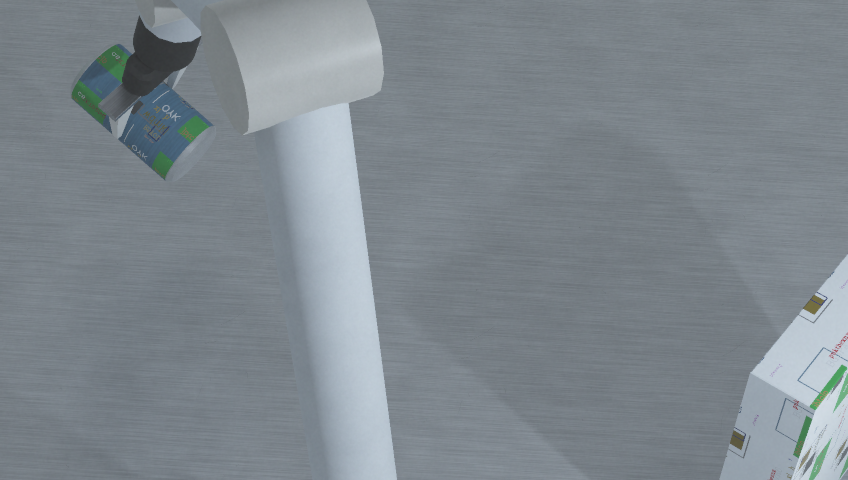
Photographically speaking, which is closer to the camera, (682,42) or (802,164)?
(802,164)

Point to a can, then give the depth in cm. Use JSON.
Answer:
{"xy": [150, 119], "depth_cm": 142.4}

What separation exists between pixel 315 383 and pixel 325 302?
0.227 feet

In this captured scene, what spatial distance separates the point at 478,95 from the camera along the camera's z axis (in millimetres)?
1730

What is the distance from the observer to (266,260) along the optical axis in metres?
1.565

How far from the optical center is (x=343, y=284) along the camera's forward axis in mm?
1019

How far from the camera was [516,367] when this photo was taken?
58.49 inches

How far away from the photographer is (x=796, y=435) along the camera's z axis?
115.2 centimetres

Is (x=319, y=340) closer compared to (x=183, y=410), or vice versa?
(x=319, y=340)

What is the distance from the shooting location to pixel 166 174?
143.6 cm

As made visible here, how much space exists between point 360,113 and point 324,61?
0.784 m

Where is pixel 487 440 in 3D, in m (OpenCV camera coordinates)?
(0.056, 0.177, 1.430)

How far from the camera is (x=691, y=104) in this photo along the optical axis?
68.10 inches

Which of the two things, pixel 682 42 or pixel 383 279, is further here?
pixel 682 42

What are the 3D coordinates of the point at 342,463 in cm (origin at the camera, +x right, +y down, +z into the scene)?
(-5.5, 15.2, 110.0)

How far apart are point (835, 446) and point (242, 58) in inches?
24.91

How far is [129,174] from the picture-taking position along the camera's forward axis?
1.638 meters

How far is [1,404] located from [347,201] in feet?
1.910
